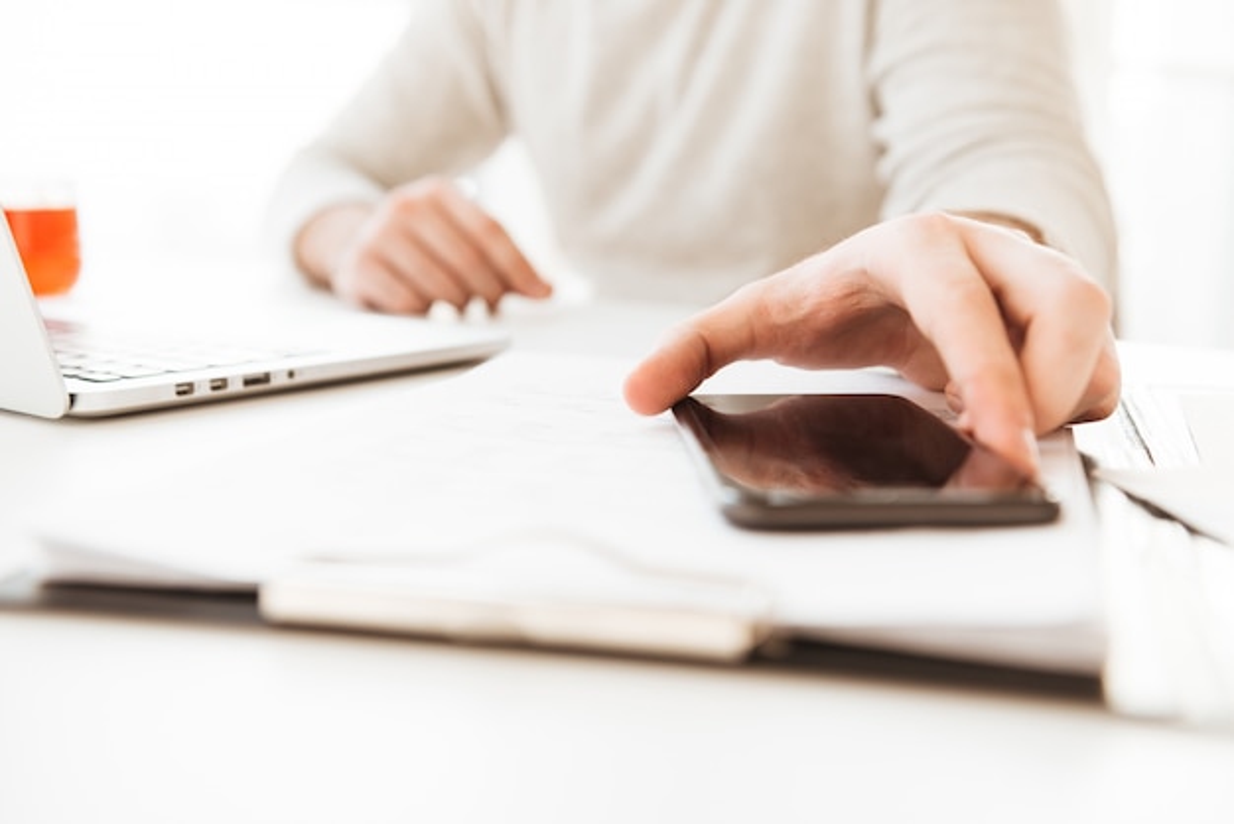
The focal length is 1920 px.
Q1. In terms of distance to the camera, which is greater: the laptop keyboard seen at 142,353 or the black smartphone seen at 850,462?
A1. The laptop keyboard

